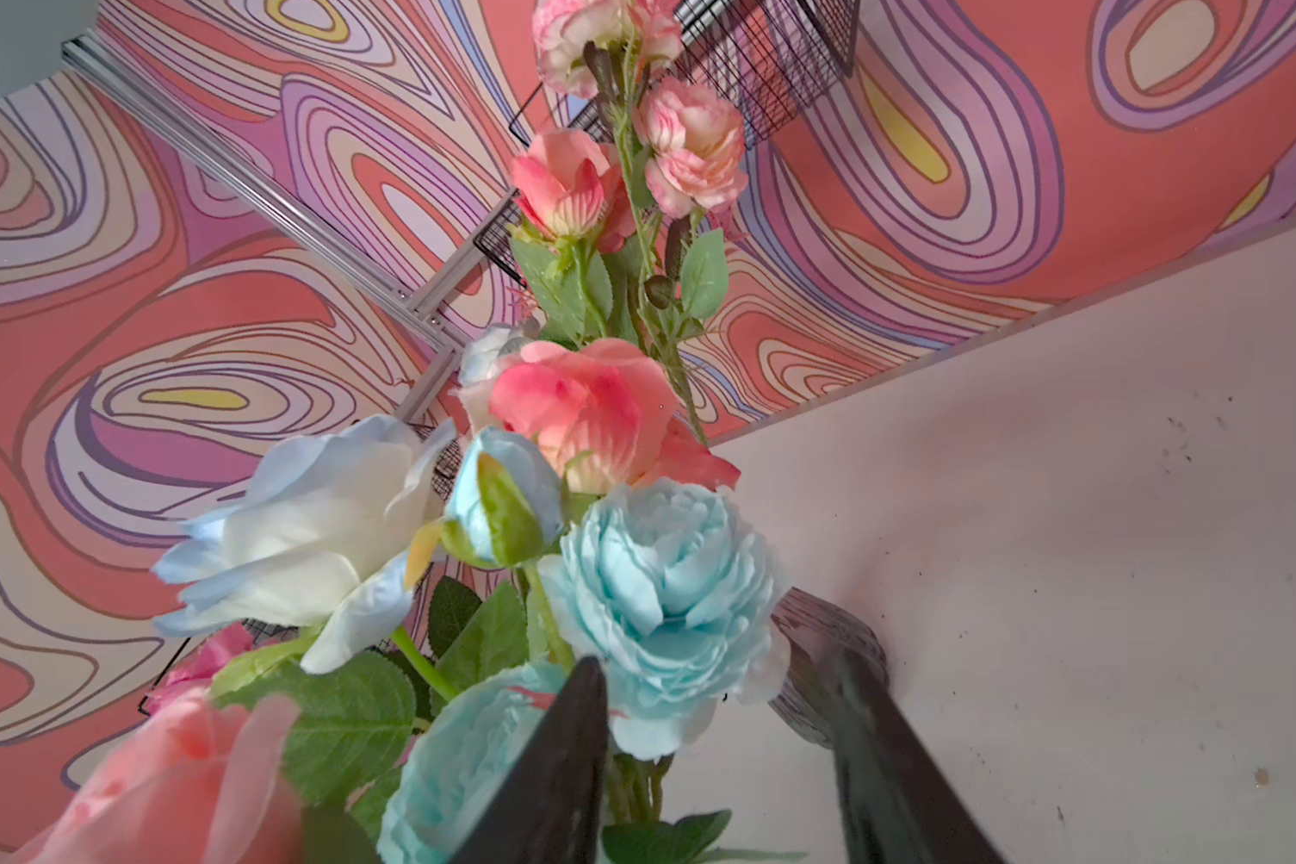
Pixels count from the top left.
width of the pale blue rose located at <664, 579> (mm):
58
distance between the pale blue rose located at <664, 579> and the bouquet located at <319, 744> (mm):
139
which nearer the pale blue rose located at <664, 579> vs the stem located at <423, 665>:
pale blue rose
